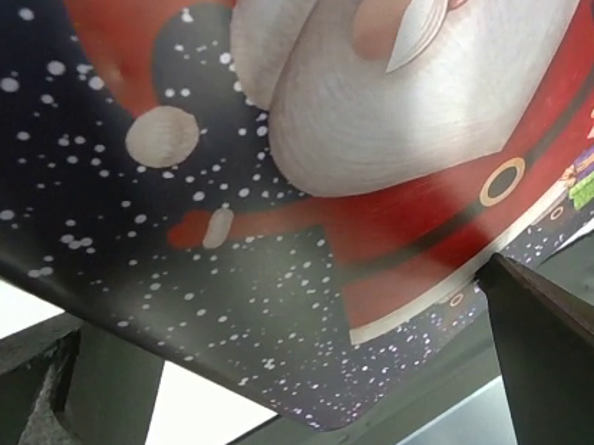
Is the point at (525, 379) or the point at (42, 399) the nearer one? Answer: The point at (42, 399)
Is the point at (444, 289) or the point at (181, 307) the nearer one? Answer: The point at (181, 307)
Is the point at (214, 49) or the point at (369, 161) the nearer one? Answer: The point at (214, 49)
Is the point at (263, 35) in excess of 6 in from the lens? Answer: No
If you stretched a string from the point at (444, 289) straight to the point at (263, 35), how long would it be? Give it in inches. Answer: Approximately 3.4 in
